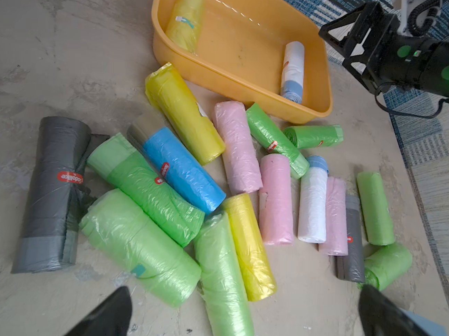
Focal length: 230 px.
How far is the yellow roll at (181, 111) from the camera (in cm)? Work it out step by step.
Real size ≈ 13.8 cm
Edge pixels: (154, 72), (214, 159)
Apparent size = √((214 - 154)² + (159 - 72)²) = 106 px
Distance from the camera = focal length · real size / apparent size = 230 · 13.8 / 106 = 29.9 cm
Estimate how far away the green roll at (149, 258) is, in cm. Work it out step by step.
Real size ≈ 13.2 cm
Edge pixels: (93, 204), (188, 296)
Apparent size = √((188 - 93)² + (296 - 204)²) = 132 px
Distance from the camera = focal length · real size / apparent size = 230 · 13.2 / 132 = 23.0 cm
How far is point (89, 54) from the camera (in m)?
0.319
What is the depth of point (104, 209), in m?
0.231
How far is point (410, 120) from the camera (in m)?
0.730
